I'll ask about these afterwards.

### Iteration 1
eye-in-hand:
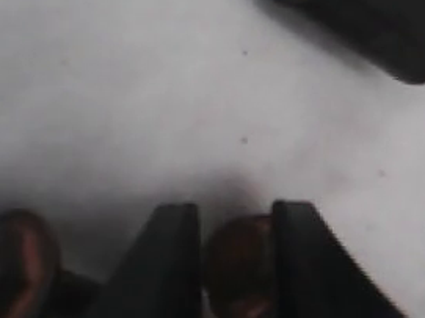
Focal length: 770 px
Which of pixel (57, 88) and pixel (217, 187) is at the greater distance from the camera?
pixel (217, 187)

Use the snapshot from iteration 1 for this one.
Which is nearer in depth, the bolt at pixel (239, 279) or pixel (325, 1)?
pixel (325, 1)

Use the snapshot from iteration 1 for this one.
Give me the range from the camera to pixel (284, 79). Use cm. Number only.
12.9


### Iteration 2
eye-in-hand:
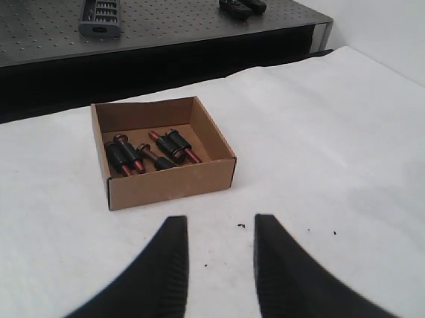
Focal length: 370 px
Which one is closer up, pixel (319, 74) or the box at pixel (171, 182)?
box at pixel (171, 182)

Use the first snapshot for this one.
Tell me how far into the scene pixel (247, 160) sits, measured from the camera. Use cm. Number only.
13.4

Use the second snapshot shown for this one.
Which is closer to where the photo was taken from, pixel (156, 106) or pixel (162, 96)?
pixel (156, 106)

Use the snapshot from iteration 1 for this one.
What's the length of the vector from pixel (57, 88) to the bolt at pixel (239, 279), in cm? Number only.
4.4

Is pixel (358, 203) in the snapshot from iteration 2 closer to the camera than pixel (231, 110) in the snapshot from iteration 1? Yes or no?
no

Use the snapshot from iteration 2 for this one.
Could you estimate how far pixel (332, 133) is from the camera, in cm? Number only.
59.1

